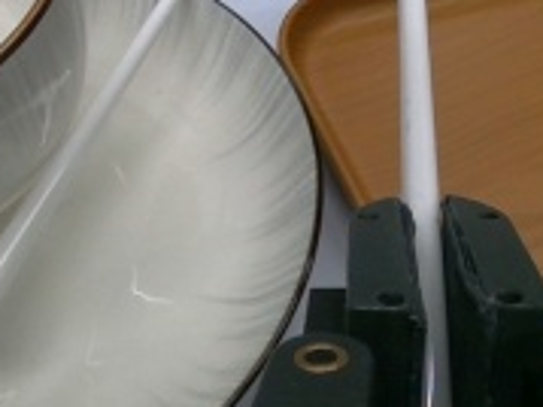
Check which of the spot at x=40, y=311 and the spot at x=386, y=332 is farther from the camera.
spot at x=40, y=311
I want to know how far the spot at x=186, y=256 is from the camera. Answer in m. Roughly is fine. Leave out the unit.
0.18
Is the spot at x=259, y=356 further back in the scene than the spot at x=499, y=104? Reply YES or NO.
NO
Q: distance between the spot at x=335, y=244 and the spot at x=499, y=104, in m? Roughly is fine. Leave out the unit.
0.08
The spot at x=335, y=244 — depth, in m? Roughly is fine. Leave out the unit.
0.18
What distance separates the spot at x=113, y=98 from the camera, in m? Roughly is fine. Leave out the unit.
0.20
